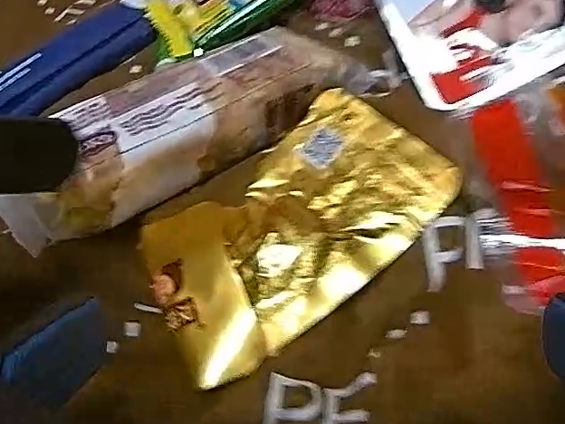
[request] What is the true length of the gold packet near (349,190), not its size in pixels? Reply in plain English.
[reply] Maybe 10.1 centimeters.
